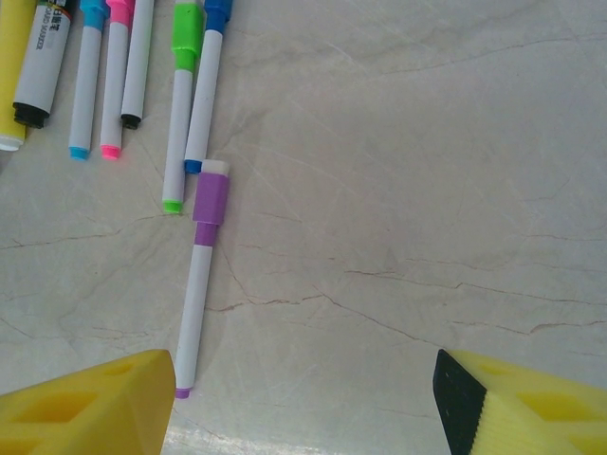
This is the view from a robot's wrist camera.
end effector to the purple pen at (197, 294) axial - 78 mm.
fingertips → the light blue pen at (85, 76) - 196 mm.
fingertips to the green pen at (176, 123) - Left: 64 mm, then up: 37 mm, then forward: 124 mm.
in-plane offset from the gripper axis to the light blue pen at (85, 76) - Left: 117 mm, then up: 58 mm.
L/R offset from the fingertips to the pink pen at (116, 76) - Left: 99 mm.
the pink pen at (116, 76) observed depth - 195 mm.
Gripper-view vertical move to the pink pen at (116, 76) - Up.
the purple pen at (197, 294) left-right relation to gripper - Left.
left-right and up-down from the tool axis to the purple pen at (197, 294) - Left: 50 mm, then down: 35 mm.
